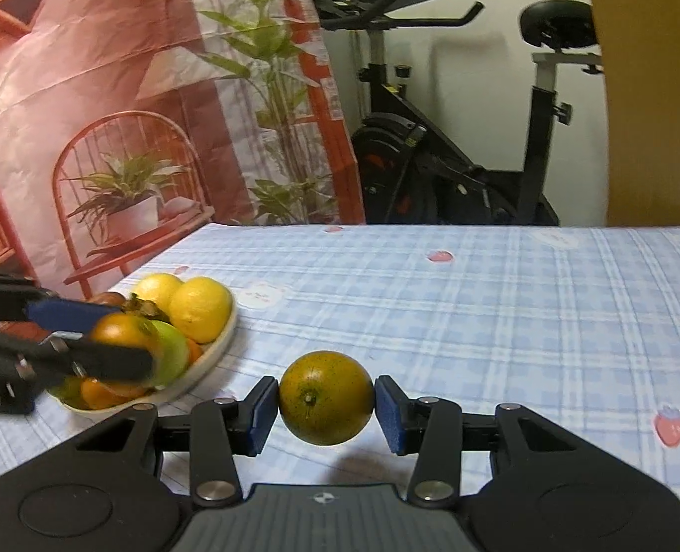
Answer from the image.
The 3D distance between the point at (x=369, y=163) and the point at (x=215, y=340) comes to 42.6 inches.
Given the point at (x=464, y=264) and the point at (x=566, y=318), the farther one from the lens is the point at (x=464, y=264).
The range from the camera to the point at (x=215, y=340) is 11.7 inches.
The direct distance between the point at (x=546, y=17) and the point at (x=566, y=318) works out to 25.3 inches.
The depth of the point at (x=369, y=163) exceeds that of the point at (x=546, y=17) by 29.7 inches.
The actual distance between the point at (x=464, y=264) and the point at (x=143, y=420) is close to 12.7 inches.
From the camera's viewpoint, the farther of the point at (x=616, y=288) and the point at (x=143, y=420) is the point at (x=616, y=288).
